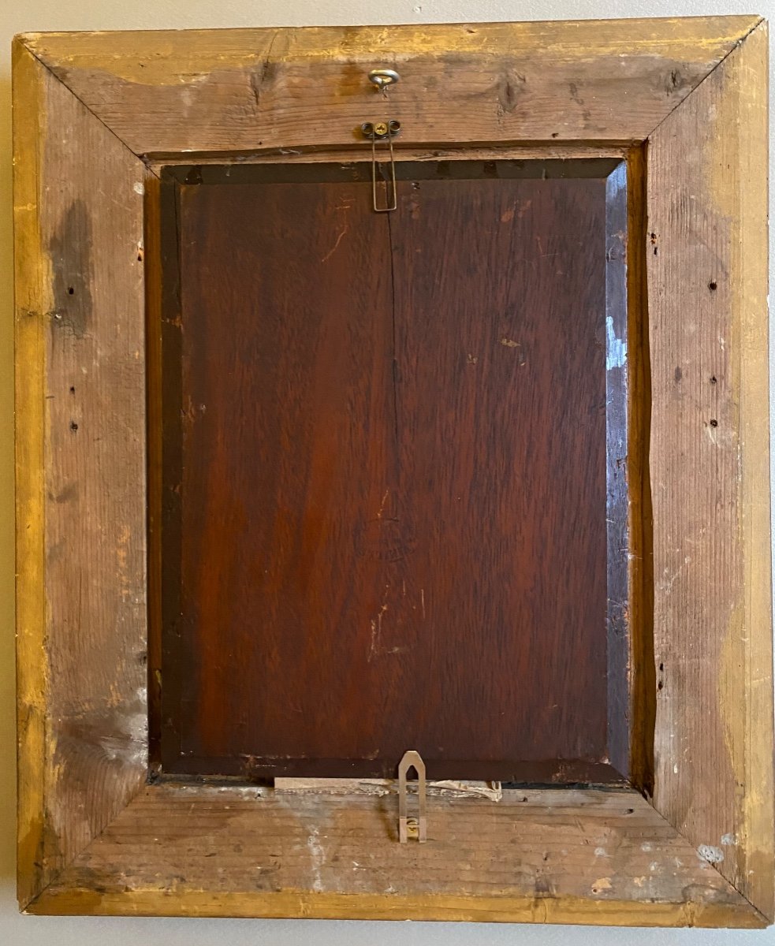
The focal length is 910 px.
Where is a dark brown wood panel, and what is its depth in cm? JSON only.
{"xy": [389, 474], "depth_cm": 52.2}
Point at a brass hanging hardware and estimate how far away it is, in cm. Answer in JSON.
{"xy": [390, 180], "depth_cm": 51.9}
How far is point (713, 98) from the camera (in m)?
0.513
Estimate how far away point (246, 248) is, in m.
0.521
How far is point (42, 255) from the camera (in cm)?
52.9
